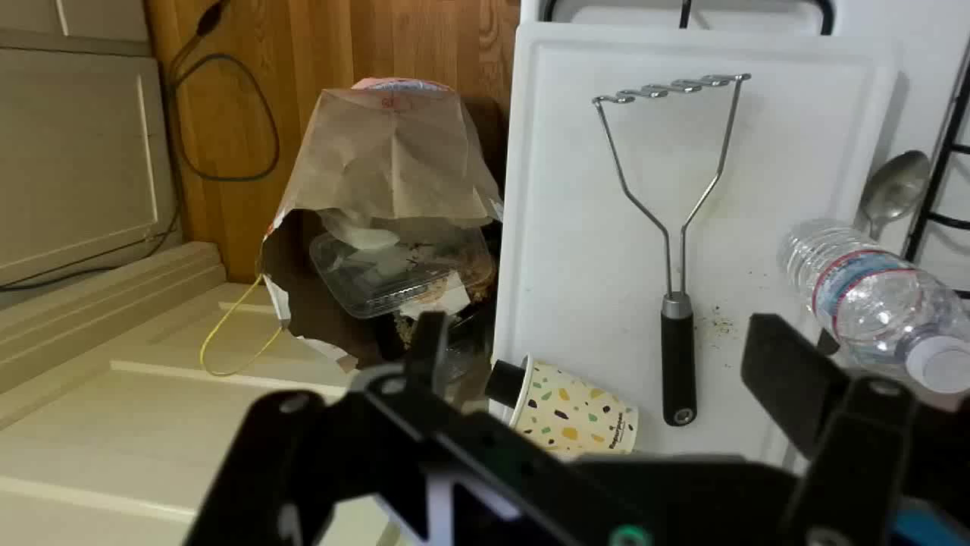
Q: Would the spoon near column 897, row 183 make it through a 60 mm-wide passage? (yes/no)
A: Yes
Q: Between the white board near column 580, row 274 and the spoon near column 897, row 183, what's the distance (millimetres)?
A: ~255 mm
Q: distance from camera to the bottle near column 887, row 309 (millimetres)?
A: ~319 mm
